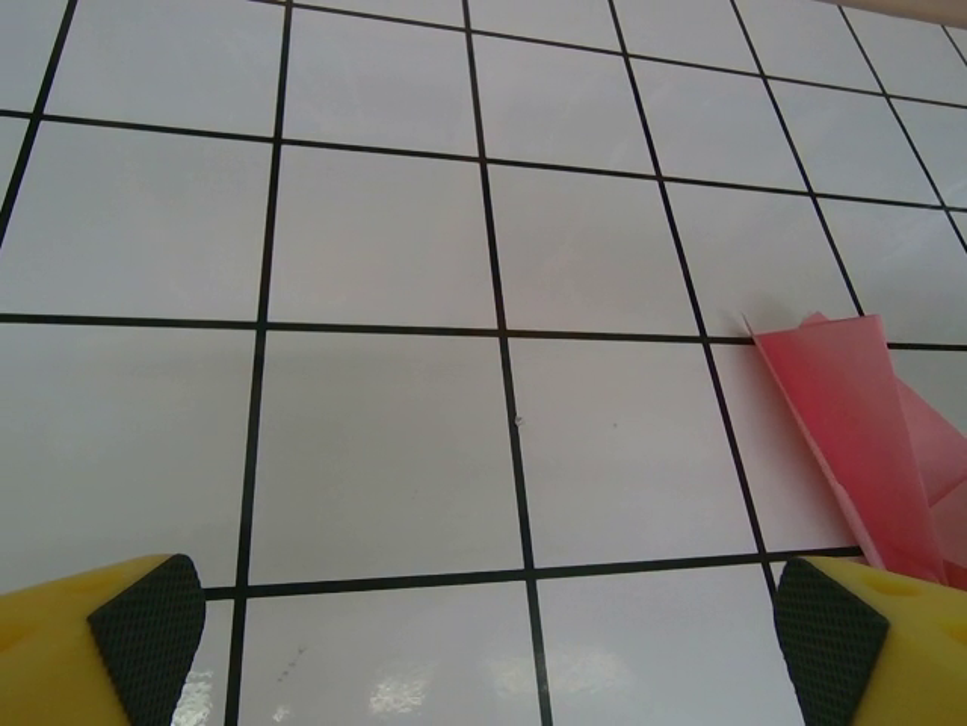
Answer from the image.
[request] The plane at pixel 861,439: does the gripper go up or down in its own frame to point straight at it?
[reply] Move the gripper down.
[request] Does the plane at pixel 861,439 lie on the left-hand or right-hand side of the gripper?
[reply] Right for the plane at pixel 861,439.
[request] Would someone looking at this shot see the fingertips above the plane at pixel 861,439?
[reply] No.
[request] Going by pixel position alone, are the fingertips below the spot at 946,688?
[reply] No.
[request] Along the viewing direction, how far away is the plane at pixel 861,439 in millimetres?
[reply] Roughly 257 millimetres from the viewpoint.
